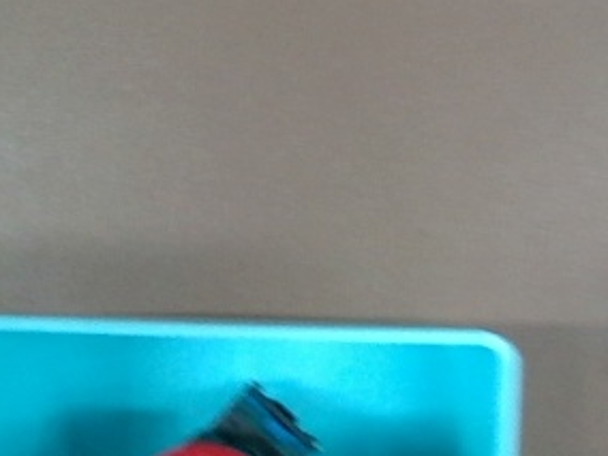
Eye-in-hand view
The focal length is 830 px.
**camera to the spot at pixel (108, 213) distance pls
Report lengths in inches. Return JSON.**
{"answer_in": 10.8}

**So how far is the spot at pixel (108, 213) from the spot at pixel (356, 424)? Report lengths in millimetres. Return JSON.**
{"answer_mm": 105}

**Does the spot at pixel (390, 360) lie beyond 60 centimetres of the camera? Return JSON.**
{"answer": false}

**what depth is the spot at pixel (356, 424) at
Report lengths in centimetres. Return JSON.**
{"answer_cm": 26.6}

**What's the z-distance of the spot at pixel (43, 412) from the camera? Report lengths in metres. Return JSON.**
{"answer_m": 0.258}

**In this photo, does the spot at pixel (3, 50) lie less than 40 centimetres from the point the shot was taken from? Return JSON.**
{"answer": true}

